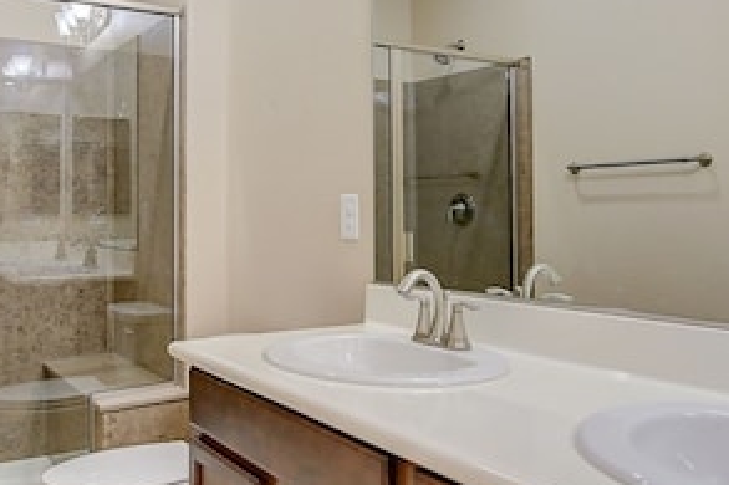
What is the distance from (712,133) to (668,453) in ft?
1.82

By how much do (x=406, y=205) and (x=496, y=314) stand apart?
0.43 metres

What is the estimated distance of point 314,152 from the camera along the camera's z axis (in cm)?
216

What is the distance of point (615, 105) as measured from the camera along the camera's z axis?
1401mm

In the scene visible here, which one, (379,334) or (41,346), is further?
(41,346)

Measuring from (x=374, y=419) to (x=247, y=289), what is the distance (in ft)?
5.03

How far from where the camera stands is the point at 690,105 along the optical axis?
4.21 feet

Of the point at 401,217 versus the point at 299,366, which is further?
the point at 401,217

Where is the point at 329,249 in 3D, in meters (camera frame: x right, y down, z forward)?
(-0.11, 0.02, 2.11)

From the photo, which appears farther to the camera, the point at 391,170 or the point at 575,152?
the point at 391,170

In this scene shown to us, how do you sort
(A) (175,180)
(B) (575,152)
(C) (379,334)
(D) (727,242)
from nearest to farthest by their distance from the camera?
(D) (727,242) < (B) (575,152) < (C) (379,334) < (A) (175,180)

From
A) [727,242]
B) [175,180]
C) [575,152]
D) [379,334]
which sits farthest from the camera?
[175,180]

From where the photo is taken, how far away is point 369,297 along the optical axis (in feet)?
6.47

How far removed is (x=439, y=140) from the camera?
5.88 ft

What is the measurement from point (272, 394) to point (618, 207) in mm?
714

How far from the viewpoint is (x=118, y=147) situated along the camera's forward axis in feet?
9.21

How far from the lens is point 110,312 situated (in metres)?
2.87

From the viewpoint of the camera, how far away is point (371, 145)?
1.96 m

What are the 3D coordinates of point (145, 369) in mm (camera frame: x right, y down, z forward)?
(-836, 478, 2761)

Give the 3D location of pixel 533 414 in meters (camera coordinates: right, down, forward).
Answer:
(0.23, 0.24, 1.07)

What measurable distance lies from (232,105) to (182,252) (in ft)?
1.82

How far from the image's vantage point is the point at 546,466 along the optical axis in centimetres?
83

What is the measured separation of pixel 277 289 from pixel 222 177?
545 mm
